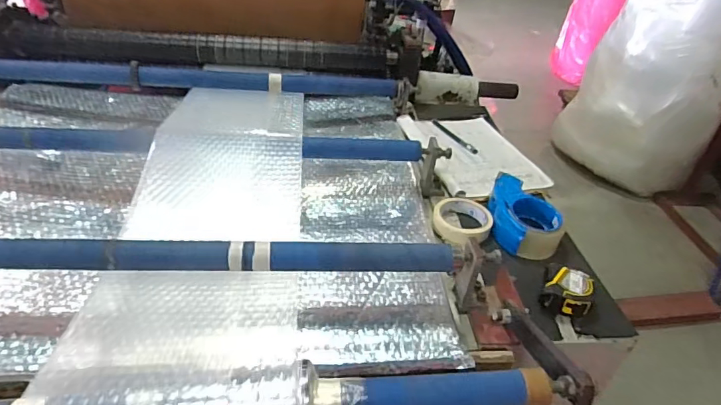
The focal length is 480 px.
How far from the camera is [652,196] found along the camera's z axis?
206.6 centimetres

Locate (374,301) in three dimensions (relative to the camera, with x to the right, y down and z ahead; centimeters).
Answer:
(1.8, 13.1, 63.8)

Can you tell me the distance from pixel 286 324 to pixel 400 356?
0.479 ft

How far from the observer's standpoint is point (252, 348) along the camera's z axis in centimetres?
57.9

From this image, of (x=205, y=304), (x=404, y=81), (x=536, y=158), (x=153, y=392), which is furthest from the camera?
(x=536, y=158)

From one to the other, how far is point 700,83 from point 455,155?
4.767ft

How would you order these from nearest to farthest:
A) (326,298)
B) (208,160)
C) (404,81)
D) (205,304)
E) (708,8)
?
1. (205,304)
2. (326,298)
3. (208,160)
4. (404,81)
5. (708,8)

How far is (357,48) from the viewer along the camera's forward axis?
44.17 inches

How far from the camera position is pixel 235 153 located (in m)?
0.736

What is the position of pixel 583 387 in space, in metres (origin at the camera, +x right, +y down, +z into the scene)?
(0.208, 0.172, 0.449)

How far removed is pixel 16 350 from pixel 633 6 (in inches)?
96.59

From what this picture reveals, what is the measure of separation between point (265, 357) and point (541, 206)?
1.586ft

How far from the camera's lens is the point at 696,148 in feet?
6.262

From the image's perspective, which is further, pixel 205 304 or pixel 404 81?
pixel 404 81

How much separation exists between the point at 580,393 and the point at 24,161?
0.901 meters

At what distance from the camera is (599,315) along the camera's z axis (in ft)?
2.131

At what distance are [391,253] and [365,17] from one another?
77.1cm

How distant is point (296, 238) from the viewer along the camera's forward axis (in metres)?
0.643

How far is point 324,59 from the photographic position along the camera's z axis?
1127 mm

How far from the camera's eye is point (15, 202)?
741 mm

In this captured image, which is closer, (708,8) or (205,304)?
(205,304)

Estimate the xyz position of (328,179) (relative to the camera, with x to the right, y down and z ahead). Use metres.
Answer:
(-0.057, -0.041, 0.870)

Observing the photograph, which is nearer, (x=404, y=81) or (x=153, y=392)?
(x=153, y=392)
